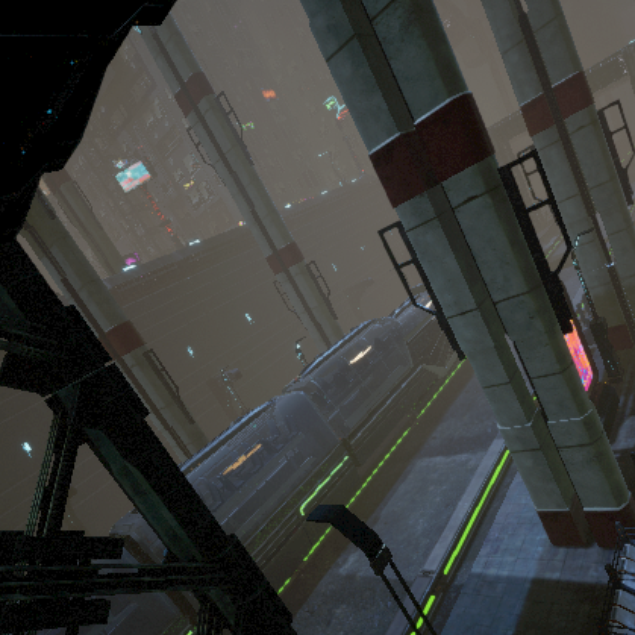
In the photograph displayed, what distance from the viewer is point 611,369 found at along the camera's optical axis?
643 inches

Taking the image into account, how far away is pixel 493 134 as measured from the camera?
5134cm

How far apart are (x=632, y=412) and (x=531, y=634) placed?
8.53 metres

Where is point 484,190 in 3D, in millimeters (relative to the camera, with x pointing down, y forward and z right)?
(-2258, 8790, 3040)

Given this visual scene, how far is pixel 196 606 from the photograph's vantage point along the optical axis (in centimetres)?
1385

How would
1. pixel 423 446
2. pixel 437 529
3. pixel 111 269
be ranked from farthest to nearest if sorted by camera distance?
pixel 111 269, pixel 423 446, pixel 437 529

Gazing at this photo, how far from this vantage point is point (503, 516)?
42.9 feet

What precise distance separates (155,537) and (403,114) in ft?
82.8

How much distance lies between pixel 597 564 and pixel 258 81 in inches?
2573

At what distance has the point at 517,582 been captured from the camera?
10.6 m

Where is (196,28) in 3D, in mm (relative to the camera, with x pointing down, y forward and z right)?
(-31090, 59817, -12665)

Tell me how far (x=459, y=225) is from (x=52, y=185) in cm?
3612

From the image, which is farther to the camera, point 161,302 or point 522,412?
point 161,302

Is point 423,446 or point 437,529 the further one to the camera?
point 423,446

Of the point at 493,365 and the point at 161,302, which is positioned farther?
the point at 161,302

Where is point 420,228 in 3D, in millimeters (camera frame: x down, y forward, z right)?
(-1753, 9870, 2115)

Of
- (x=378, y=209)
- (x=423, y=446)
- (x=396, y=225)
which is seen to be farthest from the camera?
(x=378, y=209)

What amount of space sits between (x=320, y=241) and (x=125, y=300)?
2007cm

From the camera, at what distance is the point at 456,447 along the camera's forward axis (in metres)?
20.4

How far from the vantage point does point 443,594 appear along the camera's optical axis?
41.8ft

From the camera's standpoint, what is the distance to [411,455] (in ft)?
72.2

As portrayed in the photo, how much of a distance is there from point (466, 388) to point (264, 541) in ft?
48.3

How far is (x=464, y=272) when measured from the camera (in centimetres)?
977
